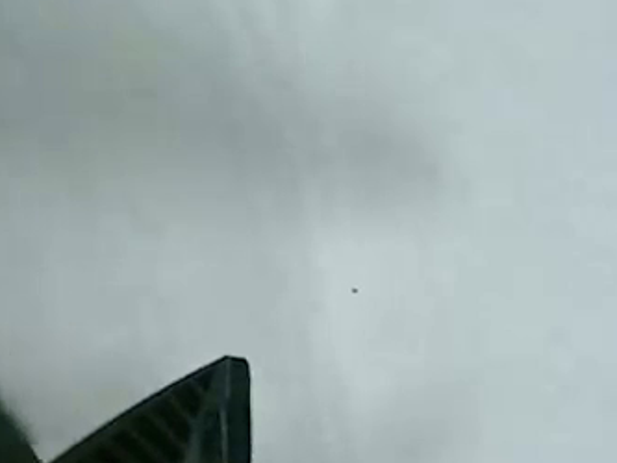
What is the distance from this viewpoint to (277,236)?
17.1 cm

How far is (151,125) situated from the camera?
163 mm

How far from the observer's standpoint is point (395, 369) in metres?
0.18

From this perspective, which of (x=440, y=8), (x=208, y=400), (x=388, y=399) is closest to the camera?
(x=208, y=400)

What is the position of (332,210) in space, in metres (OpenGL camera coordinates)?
(0.005, 0.004, -0.168)

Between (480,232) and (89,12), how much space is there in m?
0.09

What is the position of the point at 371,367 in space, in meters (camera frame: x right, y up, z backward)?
(0.014, -0.030, -0.182)

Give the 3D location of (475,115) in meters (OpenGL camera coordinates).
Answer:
(0.032, 0.022, -0.160)

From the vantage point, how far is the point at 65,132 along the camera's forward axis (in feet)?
0.54

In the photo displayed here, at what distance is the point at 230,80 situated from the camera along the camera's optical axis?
0.16 m

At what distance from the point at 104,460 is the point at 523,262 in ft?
0.33

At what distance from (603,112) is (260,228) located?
0.07m

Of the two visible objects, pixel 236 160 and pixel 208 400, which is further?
pixel 236 160

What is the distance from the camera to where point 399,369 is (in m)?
0.18

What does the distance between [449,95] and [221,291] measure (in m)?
0.06

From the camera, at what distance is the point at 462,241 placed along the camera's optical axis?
0.17 metres

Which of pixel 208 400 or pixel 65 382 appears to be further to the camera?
pixel 65 382

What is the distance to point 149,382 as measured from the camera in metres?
0.19

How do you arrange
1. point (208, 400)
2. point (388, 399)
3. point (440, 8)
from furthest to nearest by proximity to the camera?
point (388, 399) → point (440, 8) → point (208, 400)

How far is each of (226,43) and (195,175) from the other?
27mm

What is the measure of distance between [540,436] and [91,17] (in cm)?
13.0

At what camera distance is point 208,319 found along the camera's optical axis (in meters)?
0.18
